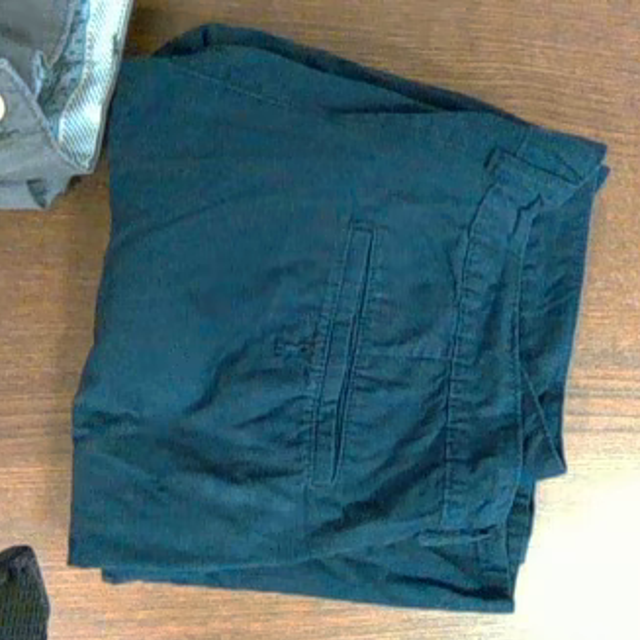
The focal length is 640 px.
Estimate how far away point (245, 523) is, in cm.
31.3
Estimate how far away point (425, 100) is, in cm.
34.9
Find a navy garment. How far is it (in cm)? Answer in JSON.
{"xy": [323, 390], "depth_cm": 32.6}
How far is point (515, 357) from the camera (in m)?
0.35
